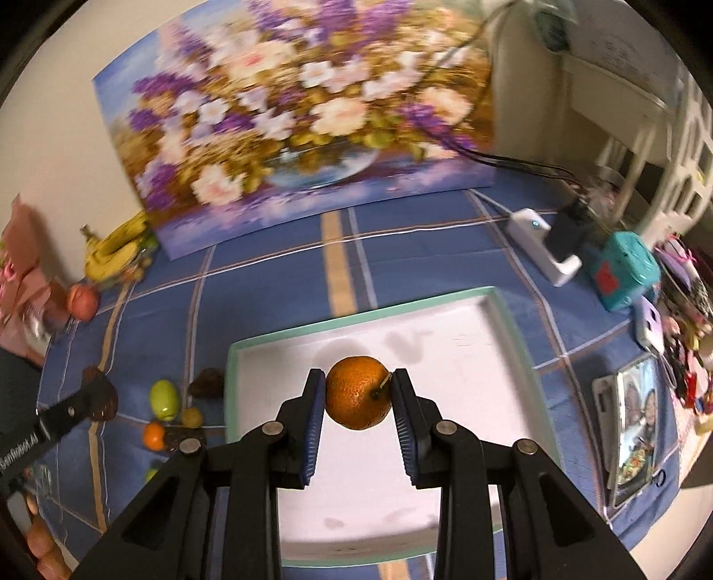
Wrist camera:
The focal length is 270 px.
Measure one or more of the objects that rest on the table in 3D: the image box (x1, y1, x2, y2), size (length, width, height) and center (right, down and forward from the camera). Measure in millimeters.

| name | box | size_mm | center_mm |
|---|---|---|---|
| green fruit | [149, 380, 181, 421] | [46, 34, 28] | [-221, 127, 244] |

